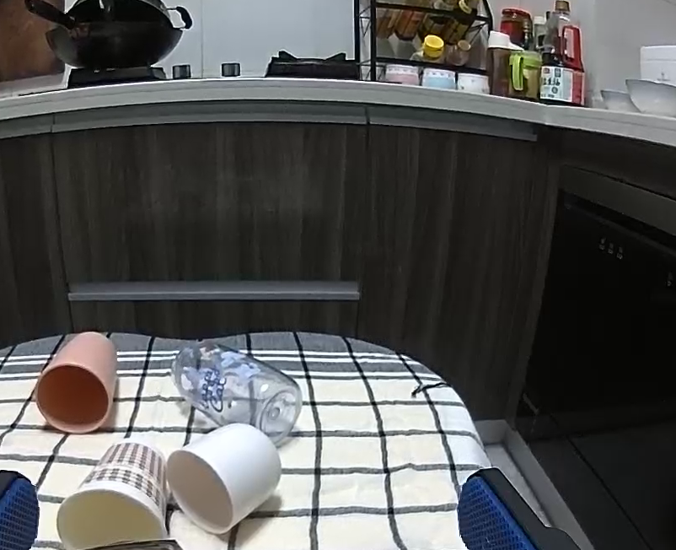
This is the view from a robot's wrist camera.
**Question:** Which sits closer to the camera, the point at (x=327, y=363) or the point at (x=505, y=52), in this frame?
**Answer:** the point at (x=327, y=363)

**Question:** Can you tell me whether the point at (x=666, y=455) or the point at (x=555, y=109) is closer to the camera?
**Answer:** the point at (x=666, y=455)

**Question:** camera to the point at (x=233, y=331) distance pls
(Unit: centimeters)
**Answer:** 103.3 centimetres

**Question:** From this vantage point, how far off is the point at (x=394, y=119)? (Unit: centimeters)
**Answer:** 95.4 centimetres

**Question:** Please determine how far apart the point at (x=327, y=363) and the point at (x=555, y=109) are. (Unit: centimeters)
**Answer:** 70.9 centimetres

